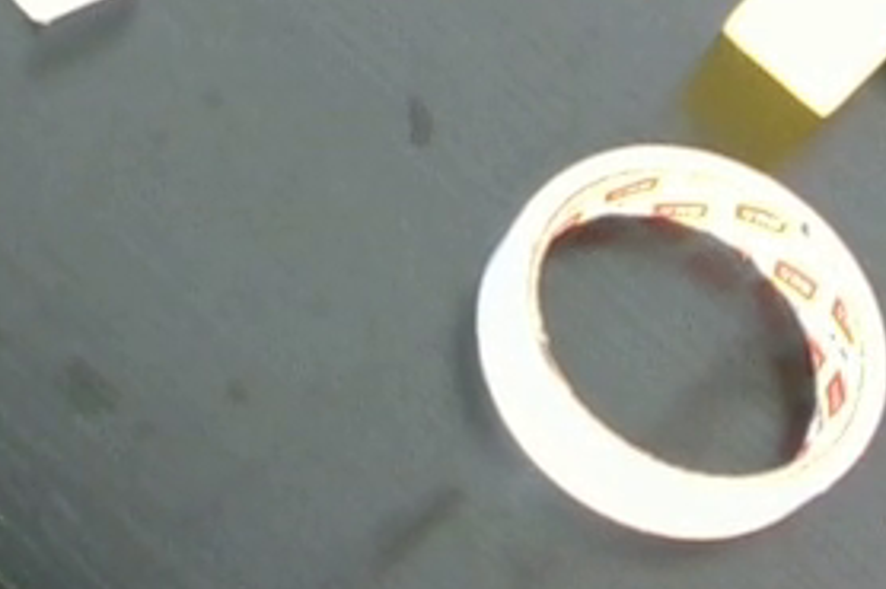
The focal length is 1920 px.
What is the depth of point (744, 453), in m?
0.474
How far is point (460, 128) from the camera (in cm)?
49.6
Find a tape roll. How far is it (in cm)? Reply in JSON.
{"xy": [696, 189], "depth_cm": 48.9}
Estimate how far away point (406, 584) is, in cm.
43.9
